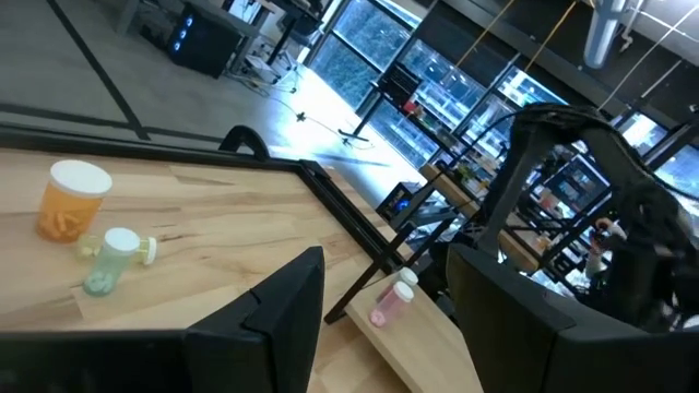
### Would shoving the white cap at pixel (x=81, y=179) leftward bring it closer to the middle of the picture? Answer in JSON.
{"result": "no"}

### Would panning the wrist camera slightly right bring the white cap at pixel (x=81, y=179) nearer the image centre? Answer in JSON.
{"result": "no"}

